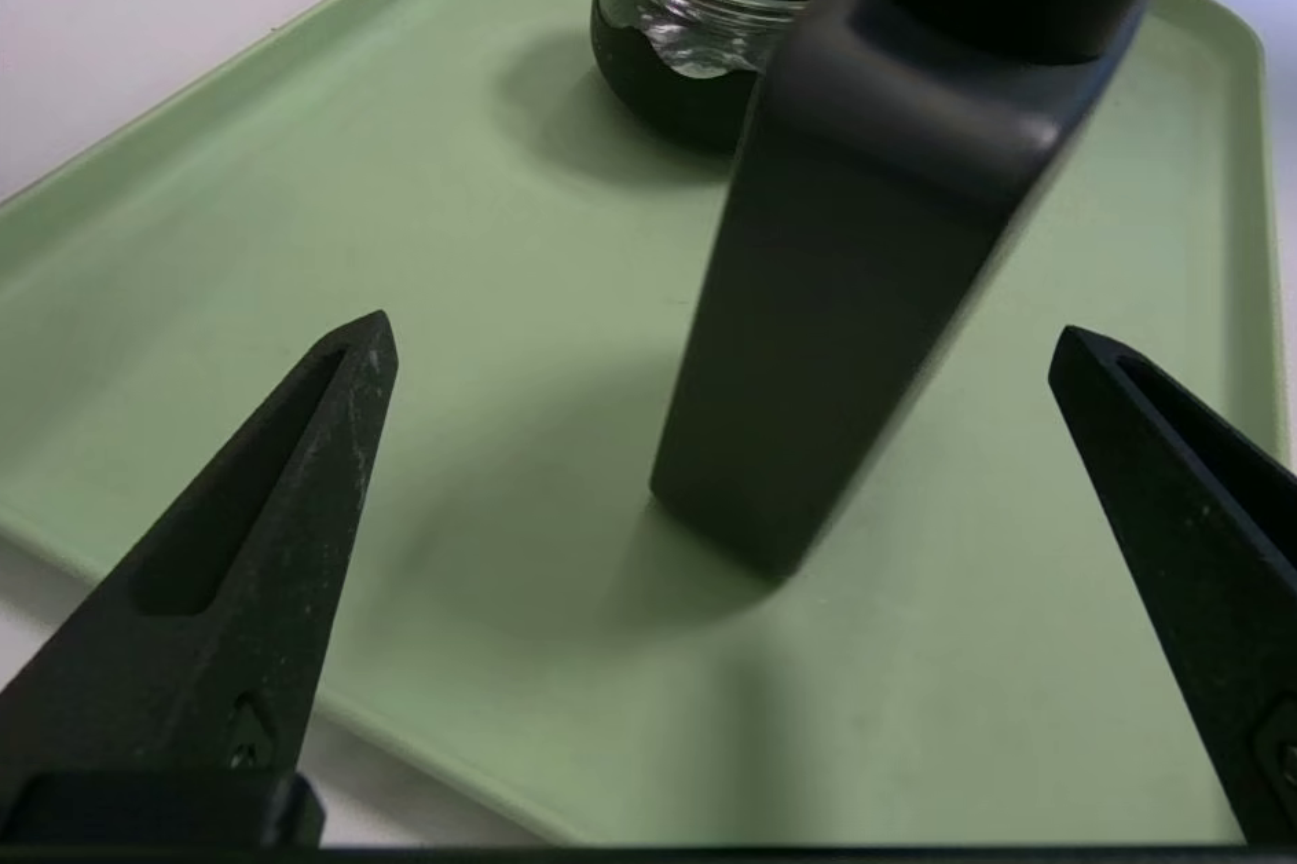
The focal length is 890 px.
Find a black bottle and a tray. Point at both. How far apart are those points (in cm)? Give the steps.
Black bottle: at (946, 61), depth ≈ 10.1 cm
Tray: at (402, 167), depth ≈ 23.1 cm
Difference in the image plane ≈ 10.1 cm
Depth difference = 23.1 - 10.1 = 13.0 cm
Total distance = √(difference in the image plane² + depth difference²) = √(10.1² + 13.0²) = 16.5 cm
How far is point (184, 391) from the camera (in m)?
0.178
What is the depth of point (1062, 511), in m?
0.193
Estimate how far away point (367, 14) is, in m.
0.271
